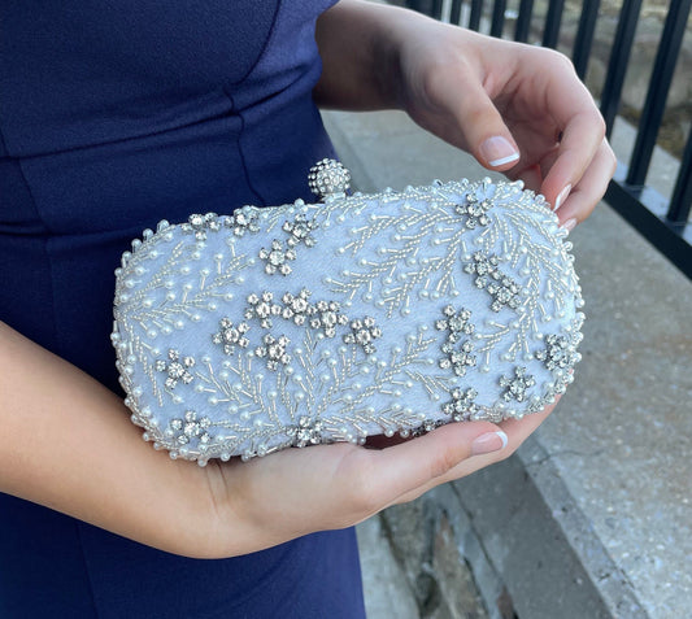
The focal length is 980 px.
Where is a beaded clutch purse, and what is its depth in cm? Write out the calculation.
Location: (346, 315)
Edges: (116, 351), (579, 288)
Apparent span = √((579 - 116)² + (351 - 288)²) = 467 px
Real span ≈ 19.5 cm
Distance from the camera = focal length · real span / apparent span = 980 · 19.5 / 467 = 40.9 cm
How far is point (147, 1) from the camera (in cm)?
39.3
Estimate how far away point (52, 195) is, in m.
0.411
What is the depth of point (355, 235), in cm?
40.6
